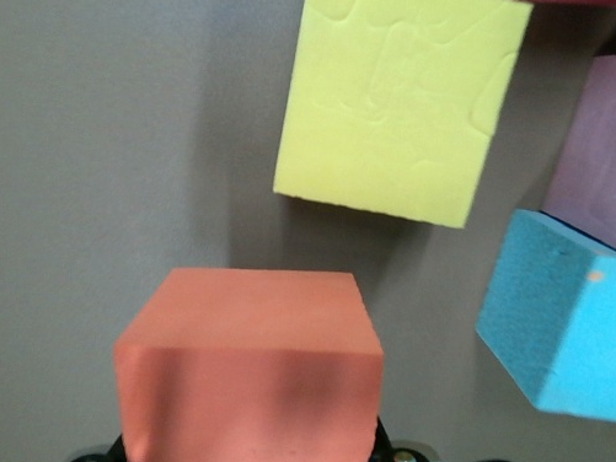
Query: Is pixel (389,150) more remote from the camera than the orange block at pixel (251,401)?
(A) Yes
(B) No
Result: (A)
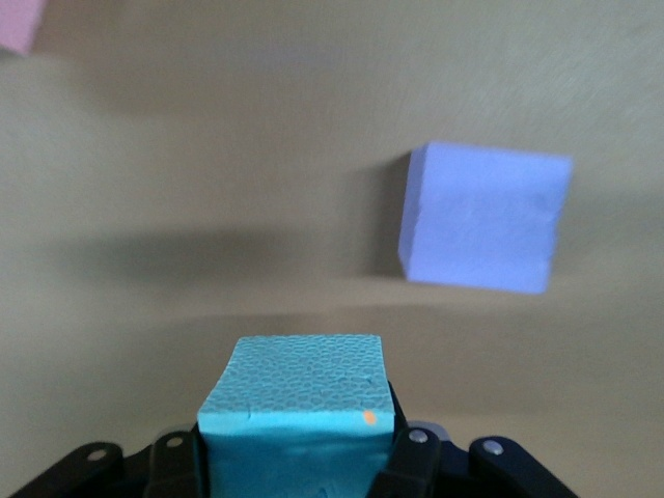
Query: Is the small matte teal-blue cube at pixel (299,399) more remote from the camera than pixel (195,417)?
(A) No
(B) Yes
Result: (A)
